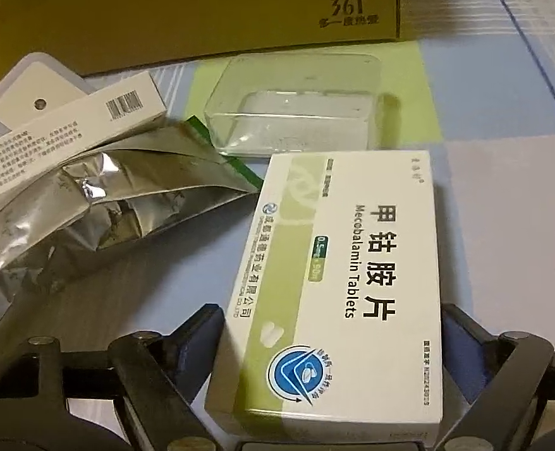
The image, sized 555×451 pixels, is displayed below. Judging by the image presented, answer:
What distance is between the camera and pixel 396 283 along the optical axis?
0.128 m

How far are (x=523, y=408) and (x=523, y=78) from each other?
0.786ft

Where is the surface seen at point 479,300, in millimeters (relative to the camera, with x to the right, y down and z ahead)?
(82, 32, 179)

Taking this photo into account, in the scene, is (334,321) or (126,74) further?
(126,74)

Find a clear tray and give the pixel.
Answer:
(299, 110)

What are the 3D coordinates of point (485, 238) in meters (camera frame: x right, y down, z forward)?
(0.091, 0.007, 0.194)

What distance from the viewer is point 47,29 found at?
28.4cm

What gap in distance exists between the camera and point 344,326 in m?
0.124

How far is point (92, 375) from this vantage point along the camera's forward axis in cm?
8.4

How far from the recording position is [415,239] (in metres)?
0.135

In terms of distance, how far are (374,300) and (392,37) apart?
0.703ft

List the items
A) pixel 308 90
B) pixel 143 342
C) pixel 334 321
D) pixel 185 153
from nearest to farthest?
pixel 143 342 < pixel 334 321 < pixel 185 153 < pixel 308 90

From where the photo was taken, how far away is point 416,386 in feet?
0.364

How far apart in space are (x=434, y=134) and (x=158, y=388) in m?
0.201

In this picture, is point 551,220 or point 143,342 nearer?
point 143,342

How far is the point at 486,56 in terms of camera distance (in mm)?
259

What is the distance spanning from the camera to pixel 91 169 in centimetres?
18.6

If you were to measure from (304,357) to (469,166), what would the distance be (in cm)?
14.5
